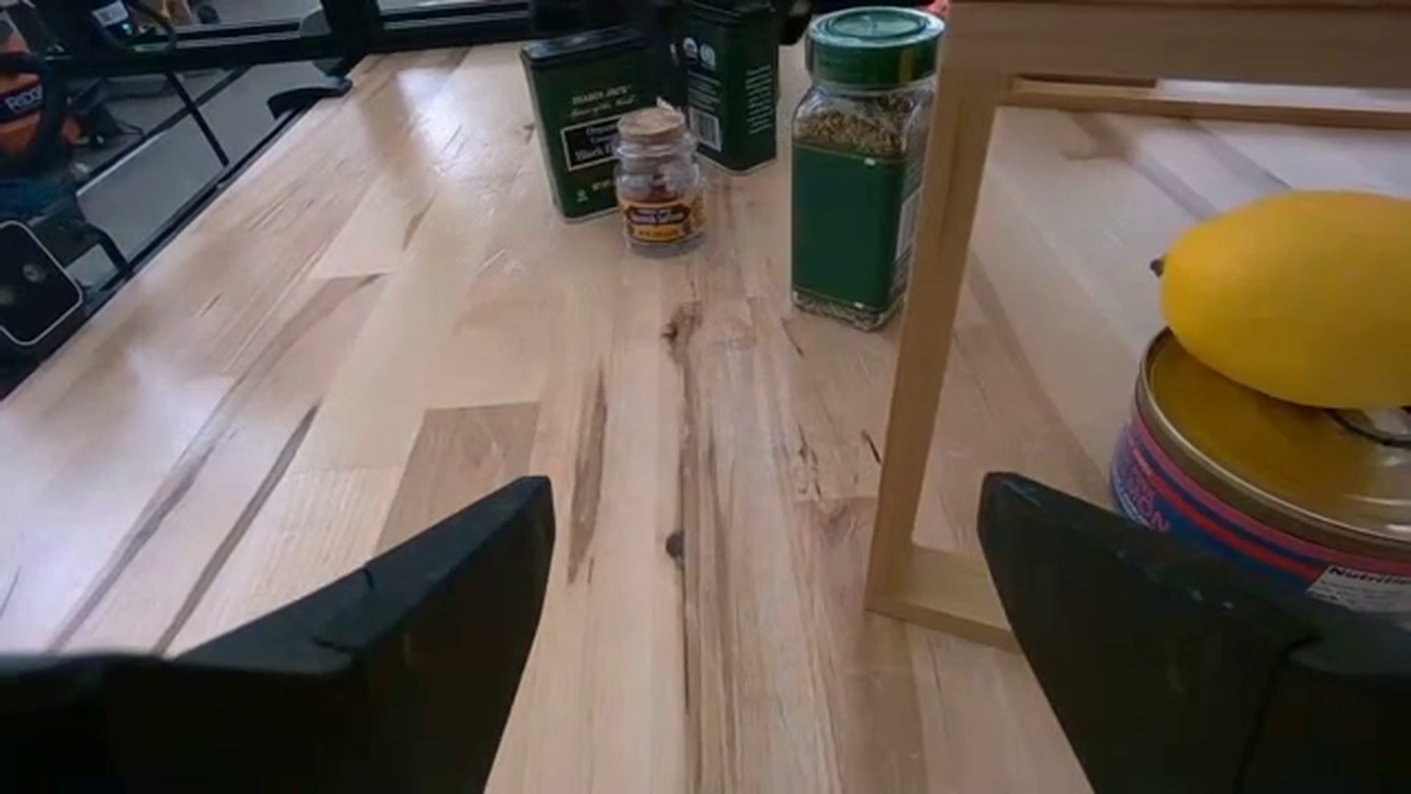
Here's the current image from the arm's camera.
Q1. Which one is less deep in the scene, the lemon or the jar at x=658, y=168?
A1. lemon

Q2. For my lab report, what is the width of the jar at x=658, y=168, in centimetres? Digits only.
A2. 3.9

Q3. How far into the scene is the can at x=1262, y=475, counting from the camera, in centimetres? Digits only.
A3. 16.6

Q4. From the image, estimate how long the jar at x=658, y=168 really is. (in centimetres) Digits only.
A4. 6.4

